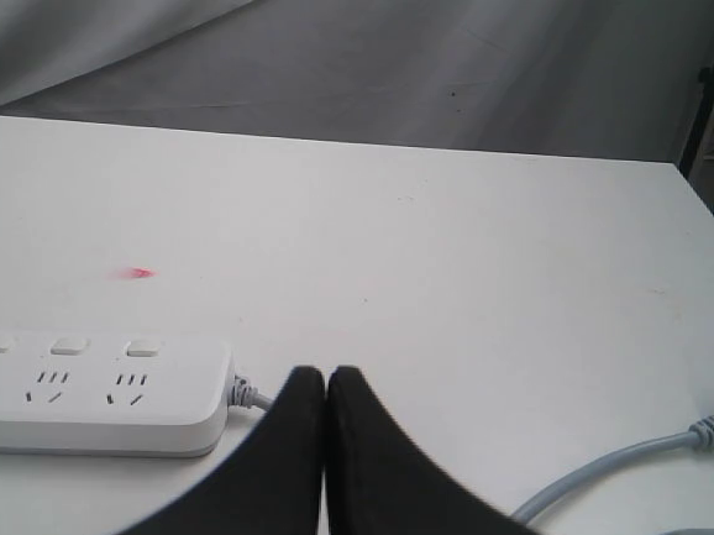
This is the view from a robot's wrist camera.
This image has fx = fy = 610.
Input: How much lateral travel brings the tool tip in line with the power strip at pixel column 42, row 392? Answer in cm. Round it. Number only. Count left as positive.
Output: +14
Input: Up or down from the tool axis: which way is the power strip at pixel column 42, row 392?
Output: down
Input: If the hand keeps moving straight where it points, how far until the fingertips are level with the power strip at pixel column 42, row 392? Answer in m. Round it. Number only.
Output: 0.18
